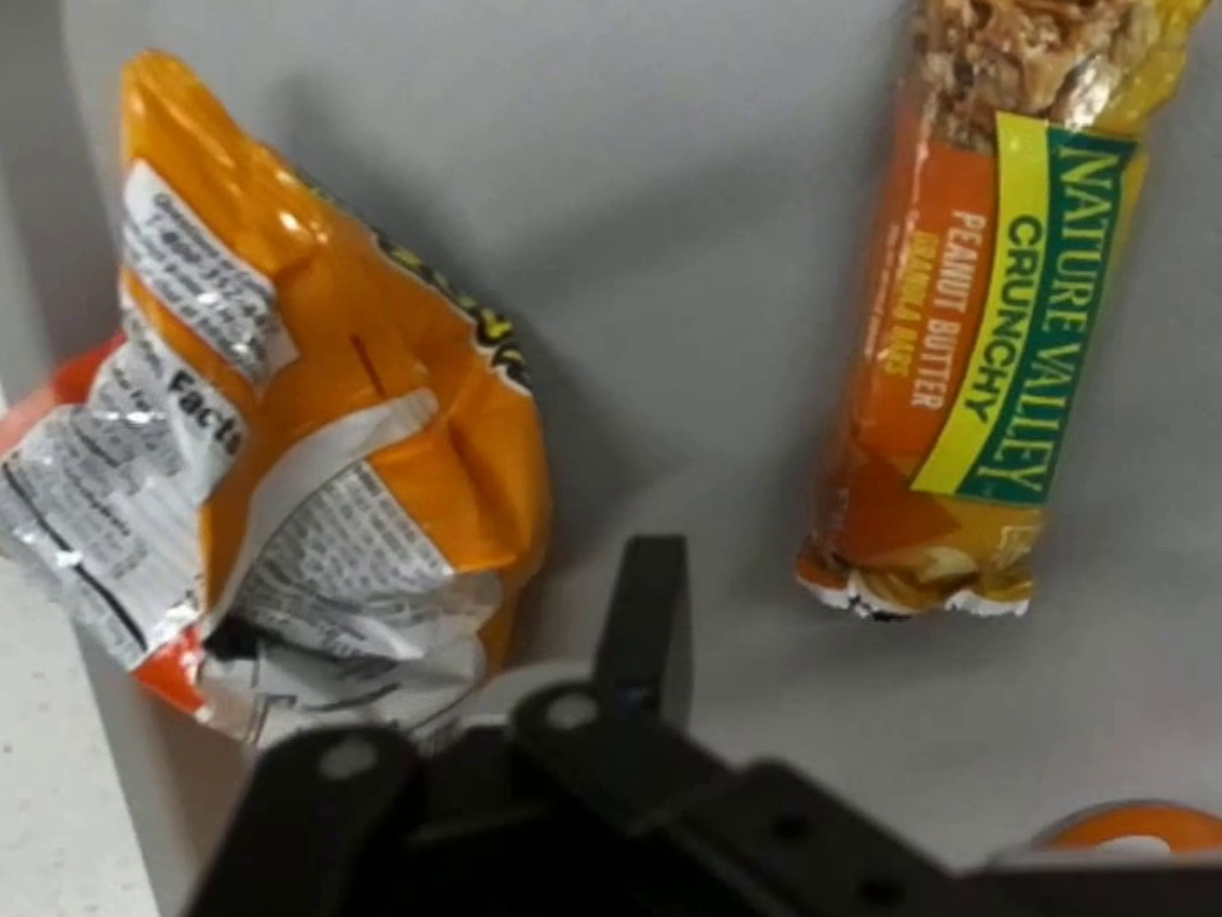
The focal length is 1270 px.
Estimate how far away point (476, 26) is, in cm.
22.4
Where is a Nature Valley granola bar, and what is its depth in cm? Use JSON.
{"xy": [1000, 294], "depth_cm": 20.4}
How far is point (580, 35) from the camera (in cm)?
22.4
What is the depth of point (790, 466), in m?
0.253
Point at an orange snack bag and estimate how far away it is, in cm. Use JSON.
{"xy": [400, 417], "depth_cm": 20.7}
